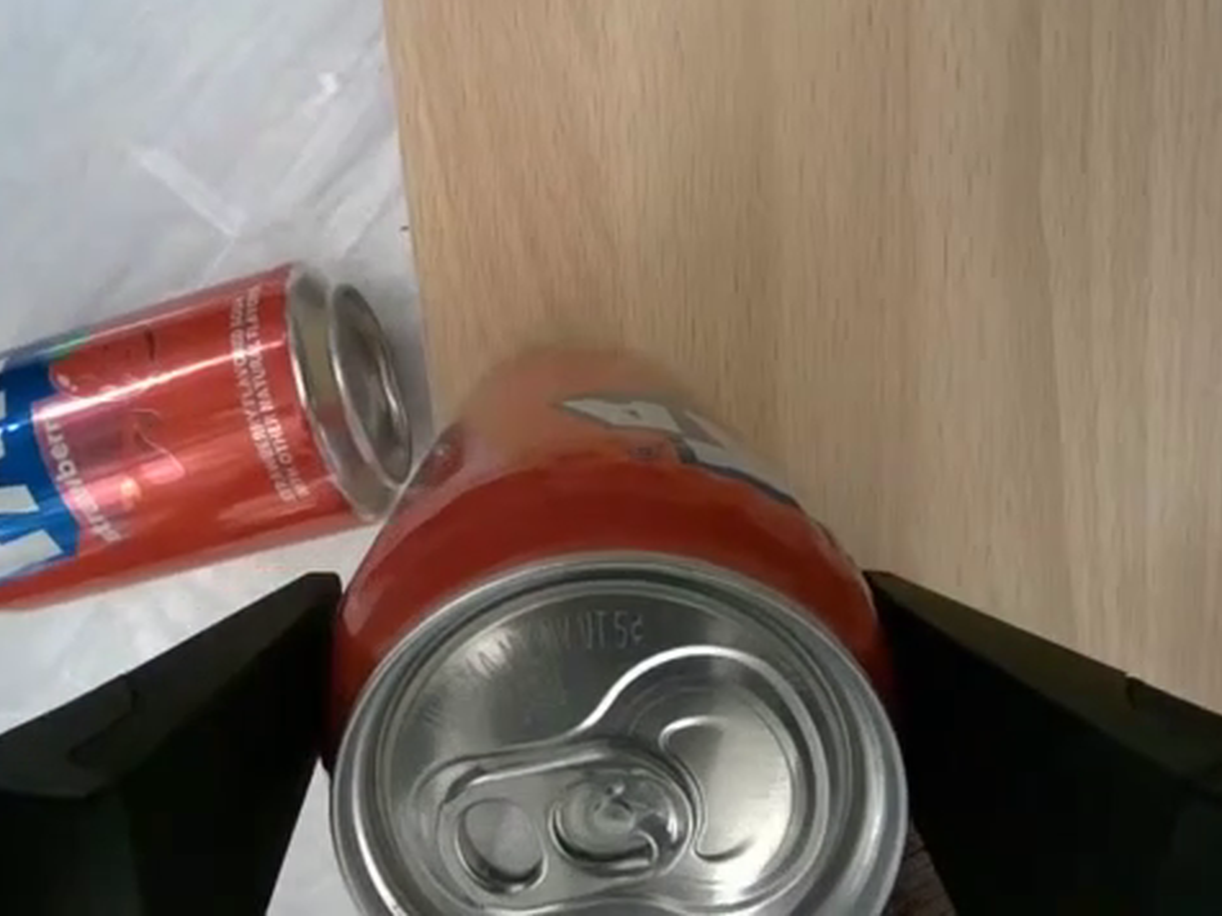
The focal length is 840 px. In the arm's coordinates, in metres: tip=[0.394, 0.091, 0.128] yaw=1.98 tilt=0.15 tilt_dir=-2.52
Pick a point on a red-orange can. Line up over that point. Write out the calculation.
Red-orange can: pixel (613, 739)
Where the gripper would land: (585, 607)
Error right in the image ≈ 0.001 m
Error up in the image ≈ -0.001 m
Image right, in the arm's axes = (cos(yaw), sin(yaw)) = (cos(1.98), sin(1.98)) = (-0.398, 0.917)
Image up, in the arm's axes = (-sin(yaw), cos(yaw)) = (-0.917, -0.398)
Move = error right × image right + error up × image up = 0.001 × (-0.398, 0.917) + (-0.001) × (-0.917, -0.398) = (0.001, 0.001) m
New position = tip + move = (0.394, 0.091) + (0.001, 0.001) = (0.395, 0.092) m
Distance to move = √(0.001² + 0.001²) = 0.001 m
Already lined up (within 0.02 m)? 0.001 < 0.02, so yes
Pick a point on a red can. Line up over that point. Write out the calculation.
Red can: pixel (178, 438)
Where the gripper would land: (585, 607)
Error right in the image ≈ -0.083 m
Error up in the image ≈ 0.011 m
Image right, in the arm's axes = (cos(yaw), sin(yaw)) = (cos(1.98), sin(1.98)) = (-0.398, 0.917)
Image up, in the arm's axes = (-sin(yaw), cos(yaw)) = (-0.917, -0.398)
Move = error right × image right + error up × image up = -0.083 × (-0.398, 0.917) + 0.011 × (-0.917, -0.398) = (0.023, -0.080) m
New position = tip + move = (0.394, 0.091) + (0.023, -0.080) = (0.417, 0.011) m
Distance to move = √(0.023² + (-0.080)²) = 0.083 m
Already lined up (within 0.02 m)? 0.083 ≥ 0.02, so no
